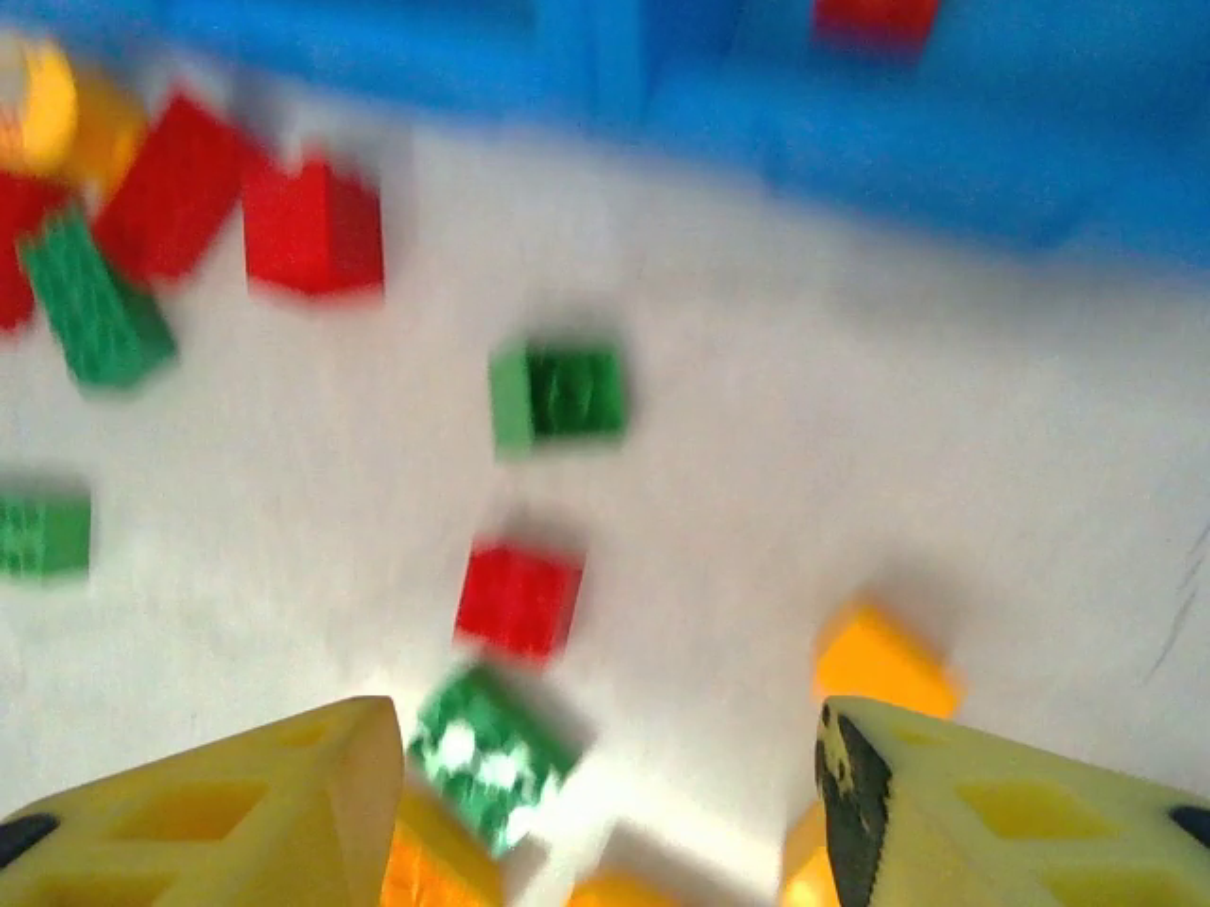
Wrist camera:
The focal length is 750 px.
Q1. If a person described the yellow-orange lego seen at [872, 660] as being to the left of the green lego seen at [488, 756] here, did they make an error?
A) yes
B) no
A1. A)

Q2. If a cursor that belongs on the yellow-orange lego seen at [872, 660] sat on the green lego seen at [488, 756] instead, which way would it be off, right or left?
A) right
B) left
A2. B)

